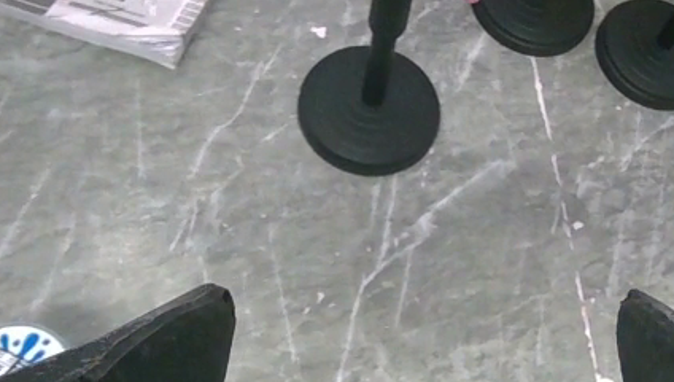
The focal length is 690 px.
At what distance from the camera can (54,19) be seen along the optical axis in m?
0.544

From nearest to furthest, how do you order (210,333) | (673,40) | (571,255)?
(210,333)
(571,255)
(673,40)

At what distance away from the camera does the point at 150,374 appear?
0.372 ft

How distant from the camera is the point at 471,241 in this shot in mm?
504

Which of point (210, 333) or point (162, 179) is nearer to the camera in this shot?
point (210, 333)

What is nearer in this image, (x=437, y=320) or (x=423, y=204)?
(x=437, y=320)

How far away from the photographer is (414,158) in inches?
20.39

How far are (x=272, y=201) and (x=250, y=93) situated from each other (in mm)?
91

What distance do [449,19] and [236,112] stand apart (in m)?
0.198

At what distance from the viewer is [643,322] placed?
0.120m

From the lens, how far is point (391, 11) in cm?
42.0

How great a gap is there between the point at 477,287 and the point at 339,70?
195mm

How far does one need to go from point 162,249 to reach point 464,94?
259 millimetres

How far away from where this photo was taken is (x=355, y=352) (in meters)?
0.465

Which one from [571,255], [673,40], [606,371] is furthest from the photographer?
[673,40]

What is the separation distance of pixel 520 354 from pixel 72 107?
366 millimetres

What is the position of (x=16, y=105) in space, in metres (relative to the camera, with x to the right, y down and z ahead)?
(-0.221, -0.059, 0.527)

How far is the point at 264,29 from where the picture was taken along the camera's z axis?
569 millimetres

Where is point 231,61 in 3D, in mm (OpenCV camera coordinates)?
(-78, -99, 554)

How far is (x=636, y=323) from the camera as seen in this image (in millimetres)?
123

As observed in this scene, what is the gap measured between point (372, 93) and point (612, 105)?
21.5 cm

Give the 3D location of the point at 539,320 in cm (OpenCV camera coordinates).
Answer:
(14.8, 9.4, 48.0)
